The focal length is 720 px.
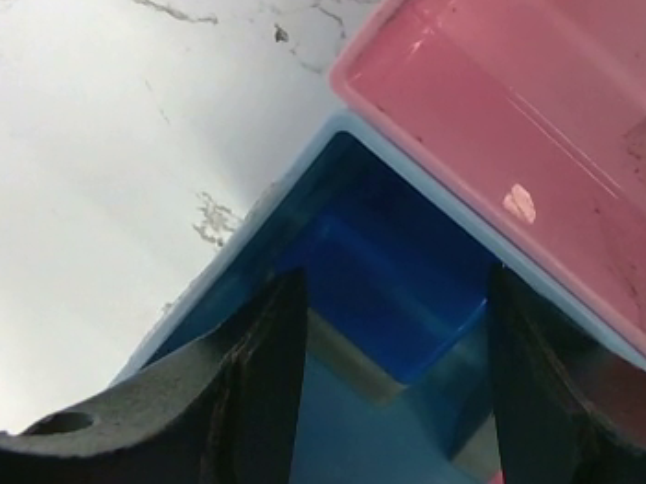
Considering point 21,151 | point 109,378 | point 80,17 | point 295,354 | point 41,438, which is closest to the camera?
point 41,438

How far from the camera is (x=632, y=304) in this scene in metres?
0.168

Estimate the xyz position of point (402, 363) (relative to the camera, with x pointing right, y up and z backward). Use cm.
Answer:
(1.8, -2.7, -16.3)

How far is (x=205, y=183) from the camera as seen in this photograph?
192 millimetres

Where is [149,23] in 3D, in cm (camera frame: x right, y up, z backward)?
(-4.2, 5.4, -18.0)

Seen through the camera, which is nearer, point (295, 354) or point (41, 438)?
point (41, 438)

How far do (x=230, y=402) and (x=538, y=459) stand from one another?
40 millimetres

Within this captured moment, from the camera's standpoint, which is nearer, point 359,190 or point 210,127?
point 359,190

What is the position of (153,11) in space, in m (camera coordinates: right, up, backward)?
(-0.041, 0.057, -0.179)

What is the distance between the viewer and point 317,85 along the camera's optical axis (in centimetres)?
17.4

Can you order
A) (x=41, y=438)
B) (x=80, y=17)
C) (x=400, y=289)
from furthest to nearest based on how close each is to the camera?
(x=80, y=17) > (x=400, y=289) > (x=41, y=438)

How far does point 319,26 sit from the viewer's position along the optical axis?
0.168m

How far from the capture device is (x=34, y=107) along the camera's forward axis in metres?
0.199

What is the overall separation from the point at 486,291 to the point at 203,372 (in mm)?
80

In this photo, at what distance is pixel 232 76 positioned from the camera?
0.587 feet

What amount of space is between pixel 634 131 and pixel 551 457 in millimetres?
95

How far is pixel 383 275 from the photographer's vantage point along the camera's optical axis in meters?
0.157

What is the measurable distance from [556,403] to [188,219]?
13.5 centimetres

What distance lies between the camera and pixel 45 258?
8.53 inches

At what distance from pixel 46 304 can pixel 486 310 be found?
13.4 centimetres

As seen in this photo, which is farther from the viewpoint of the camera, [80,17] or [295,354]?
[80,17]

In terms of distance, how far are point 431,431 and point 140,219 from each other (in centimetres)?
9.5

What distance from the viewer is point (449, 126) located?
16.5cm
